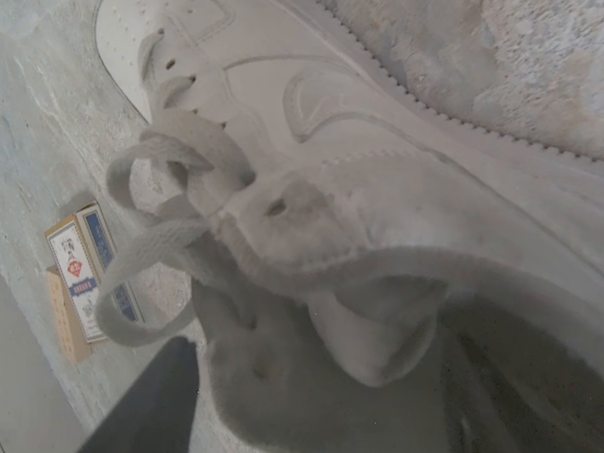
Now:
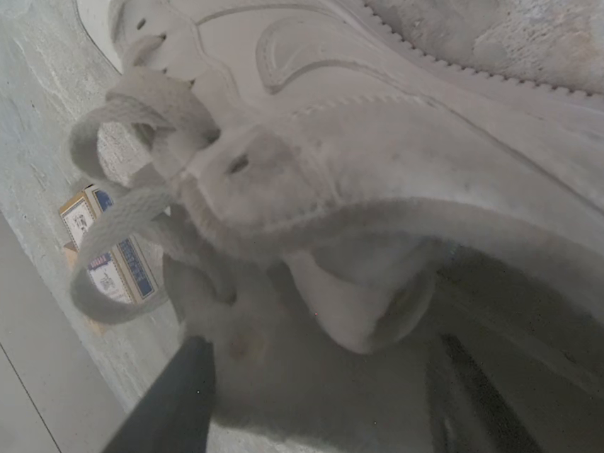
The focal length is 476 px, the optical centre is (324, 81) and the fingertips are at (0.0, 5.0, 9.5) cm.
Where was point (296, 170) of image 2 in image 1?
[331, 217]
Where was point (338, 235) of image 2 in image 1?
[367, 277]
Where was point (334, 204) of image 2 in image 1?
[365, 249]
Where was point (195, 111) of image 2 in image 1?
[233, 154]
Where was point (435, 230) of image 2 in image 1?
[449, 277]
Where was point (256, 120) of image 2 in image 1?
[289, 167]
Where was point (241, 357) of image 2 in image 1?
[264, 378]
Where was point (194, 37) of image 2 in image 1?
[222, 81]
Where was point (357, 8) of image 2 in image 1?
[366, 60]
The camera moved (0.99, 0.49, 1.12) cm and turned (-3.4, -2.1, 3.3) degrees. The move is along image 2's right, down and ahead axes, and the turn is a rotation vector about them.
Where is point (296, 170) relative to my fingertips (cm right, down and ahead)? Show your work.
In image 1: (331, 217)
Lens distortion: small
Without the rotation = (331, 217) rotated by (3.4, 2.1, -3.3) degrees = (355, 186)
Parallax in x = 355 - 296 = 59 px
Pixels from centre = 355 - 324 = 31 px
Depth = (focal length × move right - pixels from centre × move ahead) / parallax = (476 × 0.99 - 31 × 1.12) / 59 = (471.24 - 34.72) / 59 = 436.52 / 59 = 7.4 cm
Right of the camera = (x - centre x) × depth / focal length = (296 - 324) × 7.4 / 476 = -0.4 cm
Down from the camera = (y - centre y) × depth / focal length = (170 - 81) × 7.4 / 476 = 1.4 cm
Offset = (right, down, depth) - fingertips = (-0.4, 1.4, 7.4) - (0.0, 5.0, 9.5) = (-0.4, -3.6, -2.1) cm
Between the fingers? no
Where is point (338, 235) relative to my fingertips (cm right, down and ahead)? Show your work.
In image 1: (367, 277)
Lens distortion: small
Without the rotation = (367, 277) rotated by (3.4, 2.1, -3.3) degrees = (394, 242)
Parallax in x = 394 - 338 = 56 px
Pixels from centre = 394 - 324 = 70 px
Depth = (focal length × move right - pixels from centre × move ahead) / parallax = (476 × 0.99 - 70 × 1.12) / 56 = (471.24 - 78.4) / 56 = 392.84 / 56 = 7.0 cm
Right of the camera ≈ 0.2 cm
Down from the camera ≈ 2.1 cm
Offset = (right, down, depth) - fingertips = (0.2, 2.1, 7.0) - (0.0, 5.0, 9.5) = (0.2, -2.9, -2.5) cm
Between the fingers? no
